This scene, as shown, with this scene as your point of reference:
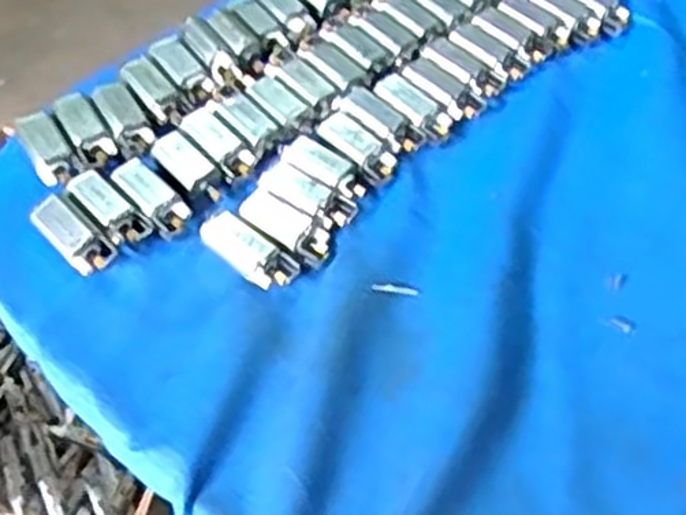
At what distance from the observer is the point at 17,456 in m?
1.017

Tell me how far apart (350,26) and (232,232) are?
157 mm

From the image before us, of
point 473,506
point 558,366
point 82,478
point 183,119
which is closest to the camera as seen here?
point 473,506

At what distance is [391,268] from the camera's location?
0.449 m

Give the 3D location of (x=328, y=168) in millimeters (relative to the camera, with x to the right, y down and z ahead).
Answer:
(-7, -43, 471)

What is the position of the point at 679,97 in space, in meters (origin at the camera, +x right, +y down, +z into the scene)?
(0.183, -0.087, 0.526)

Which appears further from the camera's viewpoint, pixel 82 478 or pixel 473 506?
pixel 82 478

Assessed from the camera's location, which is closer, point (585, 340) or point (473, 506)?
point (473, 506)

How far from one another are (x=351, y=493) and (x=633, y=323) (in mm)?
155

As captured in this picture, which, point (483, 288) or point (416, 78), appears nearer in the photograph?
point (483, 288)

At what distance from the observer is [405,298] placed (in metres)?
0.441

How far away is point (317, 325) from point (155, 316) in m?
0.073

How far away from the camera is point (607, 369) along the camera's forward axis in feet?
1.403

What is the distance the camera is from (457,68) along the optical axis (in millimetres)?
517

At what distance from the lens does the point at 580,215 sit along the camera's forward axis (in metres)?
0.475

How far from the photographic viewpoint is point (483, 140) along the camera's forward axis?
49.6 cm

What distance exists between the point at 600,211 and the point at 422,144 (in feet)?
0.308

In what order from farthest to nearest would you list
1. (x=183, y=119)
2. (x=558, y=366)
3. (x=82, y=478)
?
(x=82, y=478) → (x=183, y=119) → (x=558, y=366)

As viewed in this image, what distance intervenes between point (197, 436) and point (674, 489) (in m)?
0.196

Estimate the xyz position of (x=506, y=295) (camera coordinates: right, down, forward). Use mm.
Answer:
(74, 17, 440)

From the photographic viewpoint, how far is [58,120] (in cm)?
47.6

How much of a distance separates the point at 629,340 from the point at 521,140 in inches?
4.76

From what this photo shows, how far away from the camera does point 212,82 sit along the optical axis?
1.655 ft
